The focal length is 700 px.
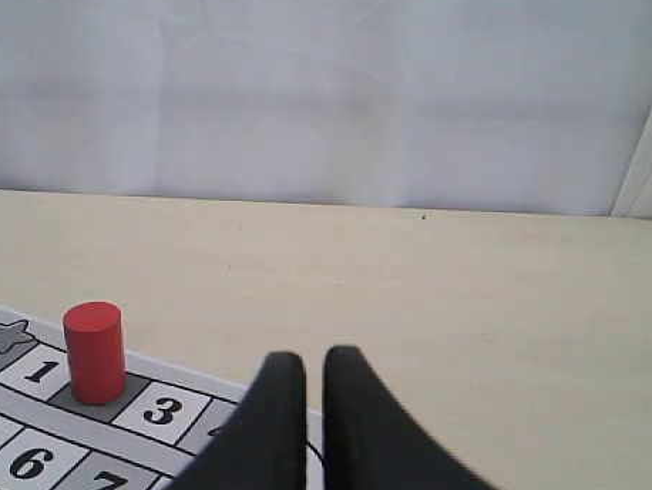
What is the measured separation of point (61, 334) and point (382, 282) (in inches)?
10.11

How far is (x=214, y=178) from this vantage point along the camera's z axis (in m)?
0.720

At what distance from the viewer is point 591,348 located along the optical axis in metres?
0.528

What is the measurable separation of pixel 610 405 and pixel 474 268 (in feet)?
0.604

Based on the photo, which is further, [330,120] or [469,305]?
[330,120]

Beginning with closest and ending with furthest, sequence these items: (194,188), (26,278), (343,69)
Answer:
(26,278) < (343,69) < (194,188)

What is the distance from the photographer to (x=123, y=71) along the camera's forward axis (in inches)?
26.12

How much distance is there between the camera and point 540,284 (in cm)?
60.8

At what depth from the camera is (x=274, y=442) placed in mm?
84

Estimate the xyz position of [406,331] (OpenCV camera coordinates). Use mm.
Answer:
(60, 64, 529)

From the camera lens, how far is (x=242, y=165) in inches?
28.10

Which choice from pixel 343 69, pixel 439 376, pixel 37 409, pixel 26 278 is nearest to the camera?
pixel 37 409

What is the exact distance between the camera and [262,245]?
2.089 feet

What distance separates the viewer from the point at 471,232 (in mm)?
691

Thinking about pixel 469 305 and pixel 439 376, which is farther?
pixel 469 305

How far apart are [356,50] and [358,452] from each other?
616mm

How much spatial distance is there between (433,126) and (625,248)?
214mm

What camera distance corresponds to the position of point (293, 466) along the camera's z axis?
0.081m

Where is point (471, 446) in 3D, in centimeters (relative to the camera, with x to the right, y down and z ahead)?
(8.6, 11.9, 42.5)

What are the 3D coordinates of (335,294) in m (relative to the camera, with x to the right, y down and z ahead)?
(0.007, 0.040, 0.569)

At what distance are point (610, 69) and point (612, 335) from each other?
0.272 meters

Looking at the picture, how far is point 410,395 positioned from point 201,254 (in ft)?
0.789

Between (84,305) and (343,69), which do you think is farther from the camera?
(343,69)
